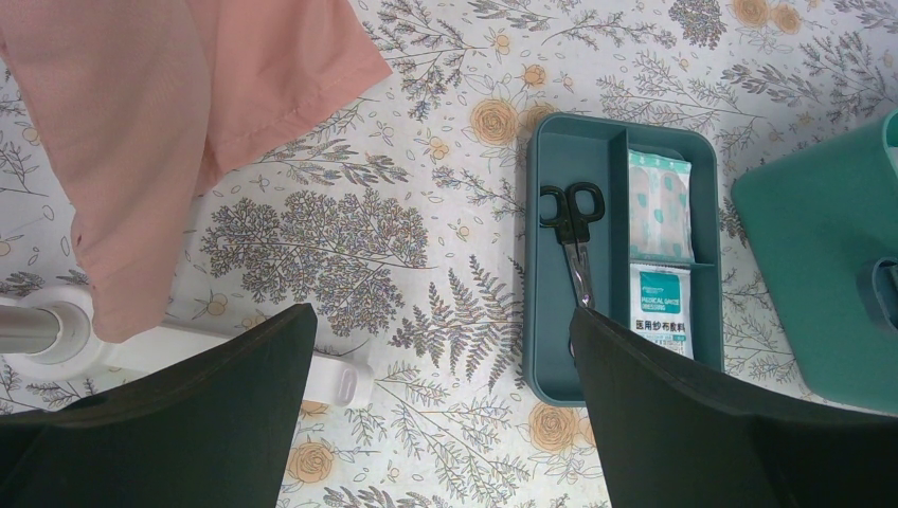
What is the remaining forward travel for the fingers to reach the white gauze packet?
a) 7 cm
b) 4 cm
c) 14 cm
d) 2 cm
Answer: c) 14 cm
What is the remaining forward travel for the fingers to reach the tray @ <578, 147>?
a) 23 cm
b) 46 cm
c) 32 cm
Answer: a) 23 cm
Relative to my fingertips, how far to the side is the tray @ <578, 147>?
a) left 11 cm
b) right 11 cm
Answer: b) right 11 cm
What's the sideways correction so the jaws line up with the white gauze packet?
a) right 17 cm
b) left 17 cm
Answer: a) right 17 cm
